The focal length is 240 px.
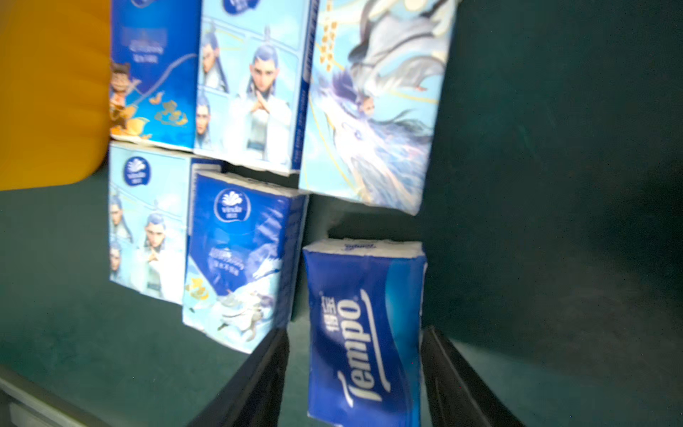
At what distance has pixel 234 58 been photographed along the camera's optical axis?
103mm

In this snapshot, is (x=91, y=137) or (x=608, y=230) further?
(x=91, y=137)

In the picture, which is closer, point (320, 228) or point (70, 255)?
point (320, 228)

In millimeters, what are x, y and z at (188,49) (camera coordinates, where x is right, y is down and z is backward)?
(-72, -69, -110)

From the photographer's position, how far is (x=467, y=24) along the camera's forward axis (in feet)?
0.338

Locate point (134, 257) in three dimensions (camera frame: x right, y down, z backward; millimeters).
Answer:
(-114, 23, -130)

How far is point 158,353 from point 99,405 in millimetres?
91

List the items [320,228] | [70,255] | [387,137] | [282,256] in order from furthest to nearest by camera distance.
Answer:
[70,255], [320,228], [282,256], [387,137]

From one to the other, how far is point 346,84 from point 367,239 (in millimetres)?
65

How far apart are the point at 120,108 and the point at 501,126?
18.3cm

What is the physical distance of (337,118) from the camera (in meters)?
0.095

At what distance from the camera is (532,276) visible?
0.106 metres

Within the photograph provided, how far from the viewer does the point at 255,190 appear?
0.109 m

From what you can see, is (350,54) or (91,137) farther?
(91,137)

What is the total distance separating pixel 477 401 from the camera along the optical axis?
0.060 metres

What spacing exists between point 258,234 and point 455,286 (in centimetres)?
9.5

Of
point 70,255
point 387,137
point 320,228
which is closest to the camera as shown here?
point 387,137

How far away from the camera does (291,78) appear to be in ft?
0.325

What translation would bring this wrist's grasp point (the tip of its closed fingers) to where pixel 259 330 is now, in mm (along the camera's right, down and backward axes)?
(-41, 2, -18)

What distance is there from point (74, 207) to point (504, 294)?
291mm

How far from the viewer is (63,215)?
7.36 inches

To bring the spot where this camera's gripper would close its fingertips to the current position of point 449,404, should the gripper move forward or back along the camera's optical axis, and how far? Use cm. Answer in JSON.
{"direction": "back", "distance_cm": 1.8}

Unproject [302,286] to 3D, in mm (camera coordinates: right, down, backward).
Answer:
(-24, 40, -137)

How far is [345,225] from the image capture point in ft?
0.416

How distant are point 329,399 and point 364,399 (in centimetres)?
1.4

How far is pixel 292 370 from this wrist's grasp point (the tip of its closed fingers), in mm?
70

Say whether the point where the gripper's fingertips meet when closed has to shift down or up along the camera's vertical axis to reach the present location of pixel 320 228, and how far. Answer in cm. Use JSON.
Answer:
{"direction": "up", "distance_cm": 4.2}
